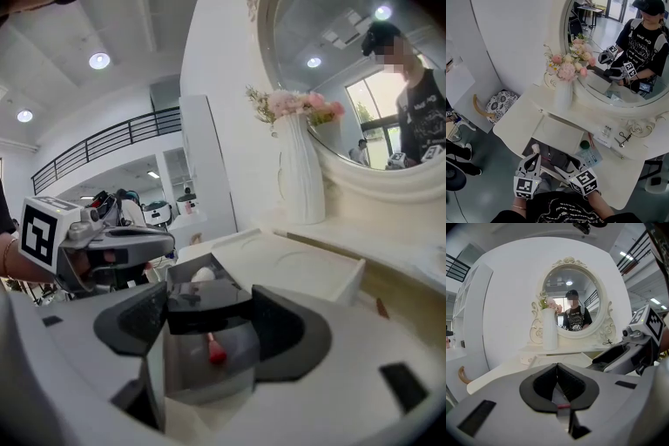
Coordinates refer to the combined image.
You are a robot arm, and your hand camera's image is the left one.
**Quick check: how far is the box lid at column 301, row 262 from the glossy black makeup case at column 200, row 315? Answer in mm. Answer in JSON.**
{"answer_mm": 165}

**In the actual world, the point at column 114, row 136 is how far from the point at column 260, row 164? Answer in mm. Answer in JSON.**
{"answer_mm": 4309}

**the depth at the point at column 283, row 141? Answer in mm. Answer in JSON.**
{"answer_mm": 253}

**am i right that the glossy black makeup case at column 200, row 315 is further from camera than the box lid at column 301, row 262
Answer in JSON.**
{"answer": false}

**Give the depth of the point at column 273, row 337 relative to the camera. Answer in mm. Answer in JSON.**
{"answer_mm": 66}

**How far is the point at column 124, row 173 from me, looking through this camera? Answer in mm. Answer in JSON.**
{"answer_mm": 3200}

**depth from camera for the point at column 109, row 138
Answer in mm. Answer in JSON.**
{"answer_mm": 2523}

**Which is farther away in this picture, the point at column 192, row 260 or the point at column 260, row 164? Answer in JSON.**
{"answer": "point at column 260, row 164"}

